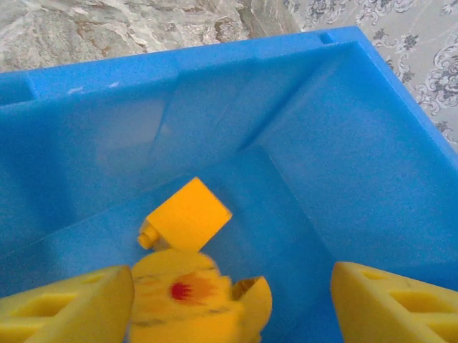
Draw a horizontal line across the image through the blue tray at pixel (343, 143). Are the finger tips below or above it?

below

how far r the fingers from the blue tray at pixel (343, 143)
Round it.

13 cm

